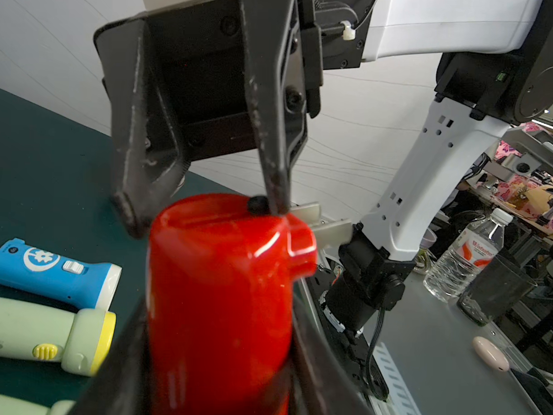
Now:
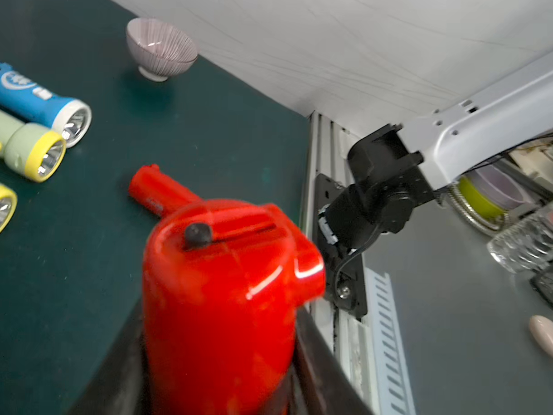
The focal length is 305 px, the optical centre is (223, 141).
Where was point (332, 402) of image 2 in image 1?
on the gripper
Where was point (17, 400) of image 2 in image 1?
out of view
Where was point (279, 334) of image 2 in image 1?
on the gripper
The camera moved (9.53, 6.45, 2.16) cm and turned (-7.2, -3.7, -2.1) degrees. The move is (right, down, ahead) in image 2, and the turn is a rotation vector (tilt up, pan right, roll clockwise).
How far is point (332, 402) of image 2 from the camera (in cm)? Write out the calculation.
In image 1: it moves with the camera, so can't triangulate
Depth ≈ 6.1 cm
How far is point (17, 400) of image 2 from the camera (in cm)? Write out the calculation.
In image 1: out of view, so can't triangulate
Depth ≈ 19.2 cm
